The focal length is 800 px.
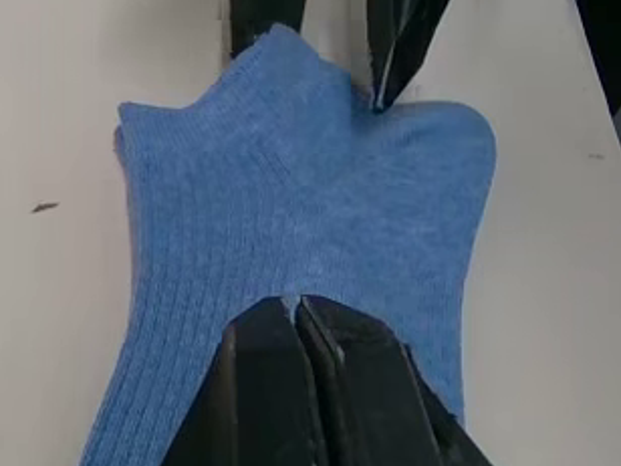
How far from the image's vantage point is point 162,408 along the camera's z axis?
17.1cm

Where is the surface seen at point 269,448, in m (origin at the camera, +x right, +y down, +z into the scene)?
(-0.003, 0.017, 0.064)

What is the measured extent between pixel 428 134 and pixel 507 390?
3.28 inches

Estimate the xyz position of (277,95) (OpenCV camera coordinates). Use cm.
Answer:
(-1.1, -4.2, 24.6)

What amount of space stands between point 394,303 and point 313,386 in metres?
0.122

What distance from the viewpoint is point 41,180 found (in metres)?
0.236

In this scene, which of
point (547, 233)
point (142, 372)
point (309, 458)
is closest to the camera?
point (309, 458)

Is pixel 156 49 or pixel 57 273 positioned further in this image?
pixel 156 49

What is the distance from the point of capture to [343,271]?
195 millimetres

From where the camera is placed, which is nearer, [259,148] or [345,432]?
[345,432]

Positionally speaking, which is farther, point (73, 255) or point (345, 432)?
point (73, 255)

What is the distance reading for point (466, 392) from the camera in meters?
0.193

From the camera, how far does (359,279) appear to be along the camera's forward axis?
194 millimetres

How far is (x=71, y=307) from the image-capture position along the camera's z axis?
0.206 meters

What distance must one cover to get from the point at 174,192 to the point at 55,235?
0.119ft

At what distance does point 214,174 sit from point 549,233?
95 mm

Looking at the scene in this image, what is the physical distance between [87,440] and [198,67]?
14.5cm

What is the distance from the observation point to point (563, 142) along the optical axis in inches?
9.99

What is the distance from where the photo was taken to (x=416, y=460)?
6.5 cm

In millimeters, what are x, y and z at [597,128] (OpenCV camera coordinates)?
(88, -32, 259)

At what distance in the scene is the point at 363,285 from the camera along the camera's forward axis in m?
0.193

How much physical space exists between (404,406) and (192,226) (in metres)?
0.153

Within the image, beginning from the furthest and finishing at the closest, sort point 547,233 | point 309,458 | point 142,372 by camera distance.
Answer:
point 547,233
point 142,372
point 309,458
